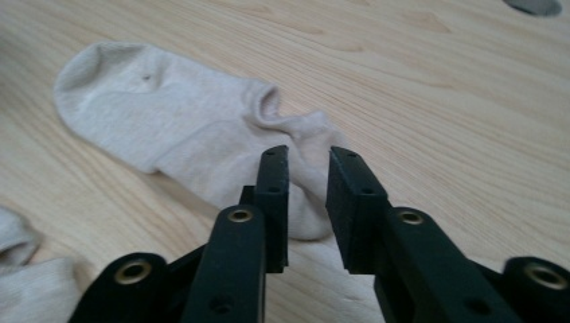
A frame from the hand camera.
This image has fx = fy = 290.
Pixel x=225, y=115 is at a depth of 6 inches.
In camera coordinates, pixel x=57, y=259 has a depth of 5 inches.
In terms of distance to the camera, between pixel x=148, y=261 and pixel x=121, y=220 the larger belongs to pixel x=121, y=220.
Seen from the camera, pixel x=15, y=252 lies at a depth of 5 inches.
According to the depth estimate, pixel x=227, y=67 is 8 inches from the camera.
